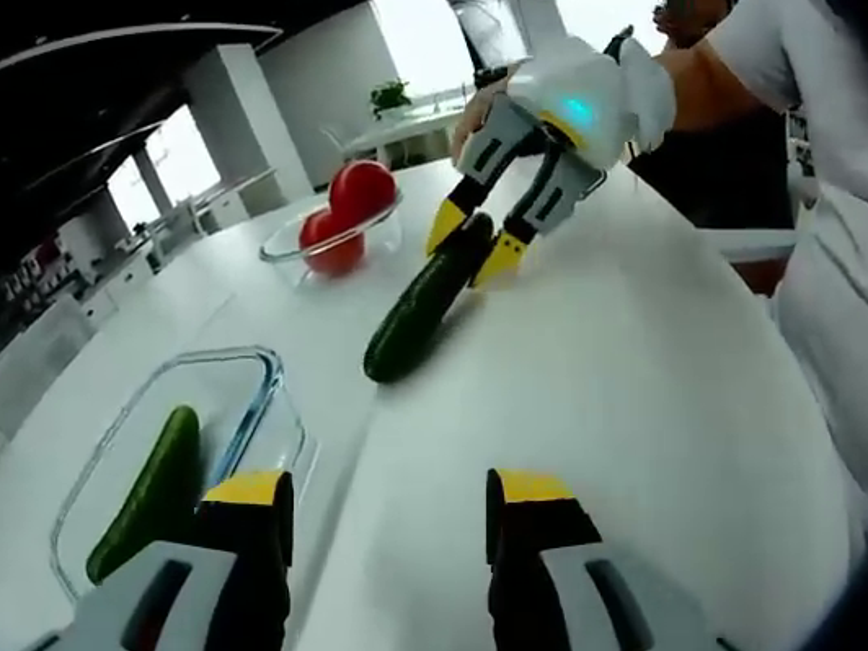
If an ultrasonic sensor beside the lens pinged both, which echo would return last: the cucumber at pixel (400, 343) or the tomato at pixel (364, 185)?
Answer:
the tomato
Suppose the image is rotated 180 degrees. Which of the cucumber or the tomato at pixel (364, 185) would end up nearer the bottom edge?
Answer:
the tomato
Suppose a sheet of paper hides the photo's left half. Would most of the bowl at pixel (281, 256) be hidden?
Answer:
yes
